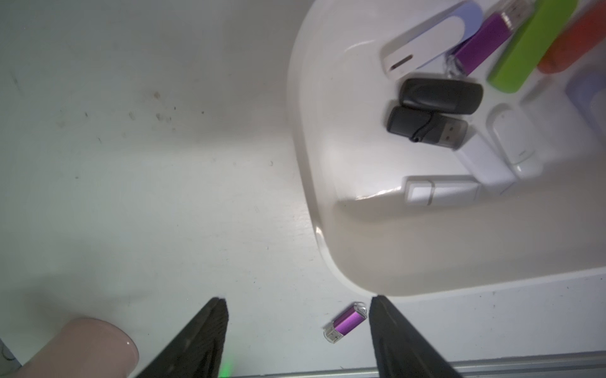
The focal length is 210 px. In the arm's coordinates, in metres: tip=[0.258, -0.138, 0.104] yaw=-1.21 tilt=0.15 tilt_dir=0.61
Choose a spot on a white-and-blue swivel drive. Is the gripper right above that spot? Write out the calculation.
White-and-blue swivel drive: pixel (433, 36)
Spot straight below the gripper: (304, 211)
Offset right in the picture ~ 0.085 m
Offset up in the picture ~ 0.122 m
Picture right, in the arm's axes = (cos(yaw), sin(yaw)) = (cos(-1.21), sin(-1.21)) = (0.353, -0.936)
Picture up, in the arm's axes = (-sin(yaw), cos(yaw)) = (0.936, 0.353)
Move = offset right * picture right + offset up * picture up = 0.085 * (0.353, -0.936) + 0.122 * (0.936, 0.353) = (0.144, -0.036) m
Goal = tip + move = (0.258, -0.138) + (0.144, -0.036) = (0.402, -0.174) m
Distance to move = sqrt(0.144**2 + (-0.036)**2) = 0.148 m
Lined up (within 0.02 m)? 0.148 >= 0.02, so no
